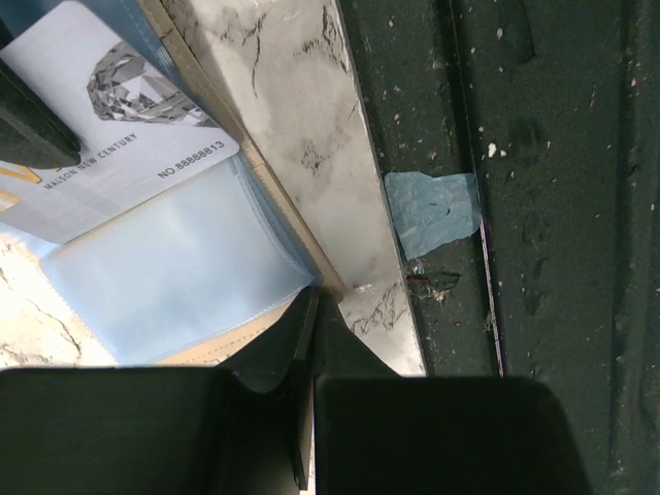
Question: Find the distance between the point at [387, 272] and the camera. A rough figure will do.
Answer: 6 in

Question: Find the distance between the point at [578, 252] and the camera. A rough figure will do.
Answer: 5 in

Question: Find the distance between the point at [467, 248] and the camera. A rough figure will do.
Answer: 6 in

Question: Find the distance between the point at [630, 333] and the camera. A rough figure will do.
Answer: 6 in

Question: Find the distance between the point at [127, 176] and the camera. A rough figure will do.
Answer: 5 in

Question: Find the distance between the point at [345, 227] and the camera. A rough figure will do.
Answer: 5 in

